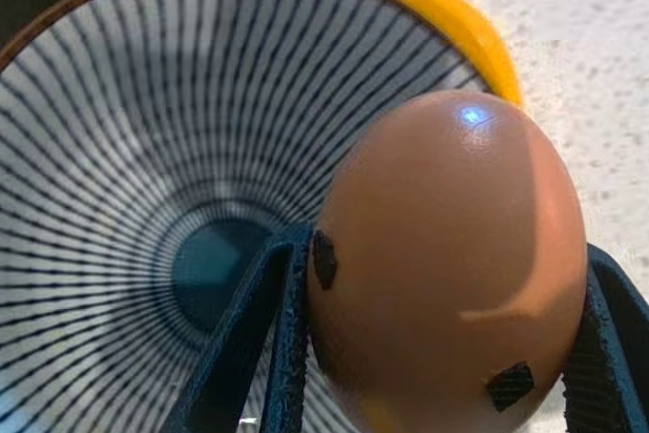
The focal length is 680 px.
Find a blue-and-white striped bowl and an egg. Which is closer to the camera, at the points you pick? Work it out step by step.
Blue-and-white striped bowl: pixel (173, 106), depth ≈ 14.2 cm
Egg: pixel (448, 240), depth ≈ 9.0 cm
Depths: 9.0 < 14.2
Closer: egg
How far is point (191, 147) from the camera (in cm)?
15.2
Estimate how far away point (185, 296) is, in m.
0.16
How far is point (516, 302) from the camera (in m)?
0.09
